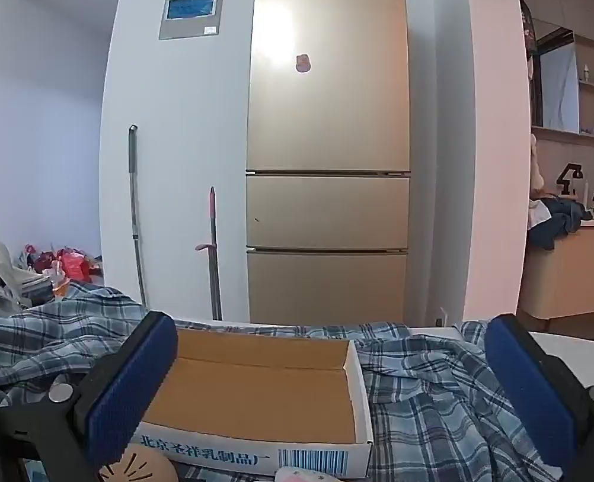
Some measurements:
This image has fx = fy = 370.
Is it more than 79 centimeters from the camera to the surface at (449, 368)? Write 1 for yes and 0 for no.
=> 0
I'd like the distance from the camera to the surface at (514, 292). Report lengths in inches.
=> 47.7 inches
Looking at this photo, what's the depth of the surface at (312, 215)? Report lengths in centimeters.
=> 114.3 centimeters
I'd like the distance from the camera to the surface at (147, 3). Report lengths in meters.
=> 1.526 meters
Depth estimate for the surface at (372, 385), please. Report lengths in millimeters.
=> 371 millimeters
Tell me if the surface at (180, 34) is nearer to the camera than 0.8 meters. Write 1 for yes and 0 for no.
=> 0
